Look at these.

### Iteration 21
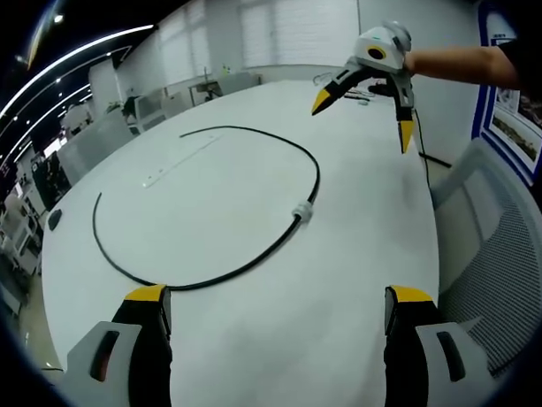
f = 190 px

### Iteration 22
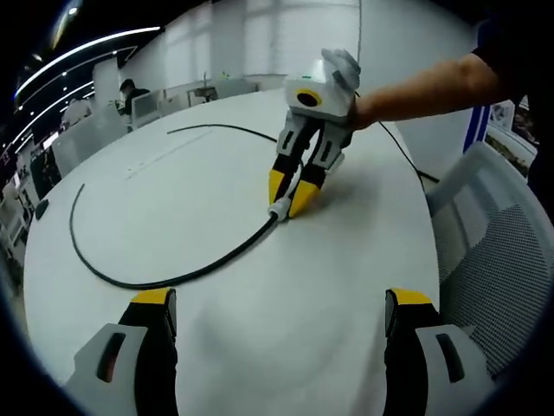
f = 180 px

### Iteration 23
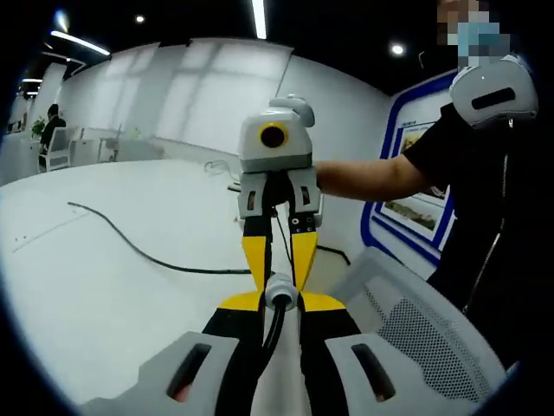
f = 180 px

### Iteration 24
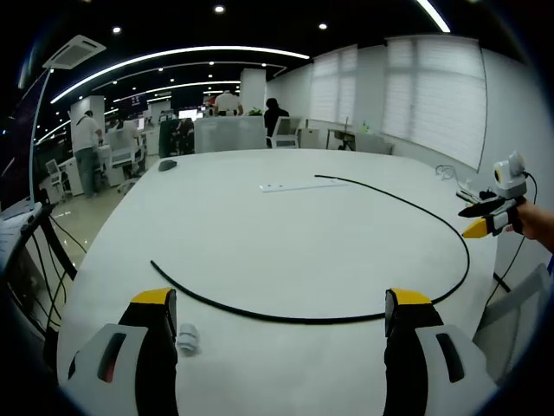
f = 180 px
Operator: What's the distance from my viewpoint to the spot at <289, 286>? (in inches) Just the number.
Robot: 9.2
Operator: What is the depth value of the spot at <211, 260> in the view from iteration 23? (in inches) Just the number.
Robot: 13.8
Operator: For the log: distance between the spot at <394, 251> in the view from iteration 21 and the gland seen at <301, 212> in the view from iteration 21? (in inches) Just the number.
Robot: 5.5
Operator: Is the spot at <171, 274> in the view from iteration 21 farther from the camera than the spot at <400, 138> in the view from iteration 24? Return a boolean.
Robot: False
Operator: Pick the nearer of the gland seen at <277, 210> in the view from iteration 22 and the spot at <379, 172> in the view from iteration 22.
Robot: gland seen at <277, 210> in the view from iteration 22
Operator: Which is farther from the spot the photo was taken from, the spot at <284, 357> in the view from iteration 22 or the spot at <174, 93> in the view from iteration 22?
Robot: spot at <174, 93> in the view from iteration 22
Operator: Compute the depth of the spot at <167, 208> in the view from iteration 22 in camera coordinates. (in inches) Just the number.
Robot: 8.9
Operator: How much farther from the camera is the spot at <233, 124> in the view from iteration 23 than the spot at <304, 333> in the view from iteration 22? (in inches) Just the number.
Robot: 80.3
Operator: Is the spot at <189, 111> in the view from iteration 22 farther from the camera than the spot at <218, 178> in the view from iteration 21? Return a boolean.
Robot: True
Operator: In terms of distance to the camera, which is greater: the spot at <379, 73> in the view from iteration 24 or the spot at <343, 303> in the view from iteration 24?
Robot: spot at <379, 73> in the view from iteration 24
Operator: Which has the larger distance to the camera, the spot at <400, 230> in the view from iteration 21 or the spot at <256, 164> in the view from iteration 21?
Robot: spot at <256, 164> in the view from iteration 21
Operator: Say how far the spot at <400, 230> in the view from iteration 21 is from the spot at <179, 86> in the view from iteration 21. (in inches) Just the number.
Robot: 169.8
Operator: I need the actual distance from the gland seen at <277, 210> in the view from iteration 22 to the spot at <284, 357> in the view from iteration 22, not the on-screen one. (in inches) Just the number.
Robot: 6.0
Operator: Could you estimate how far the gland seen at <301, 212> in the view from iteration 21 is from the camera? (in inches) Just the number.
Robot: 10.0
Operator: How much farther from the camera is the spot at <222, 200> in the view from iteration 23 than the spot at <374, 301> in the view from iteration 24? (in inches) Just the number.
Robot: 23.6
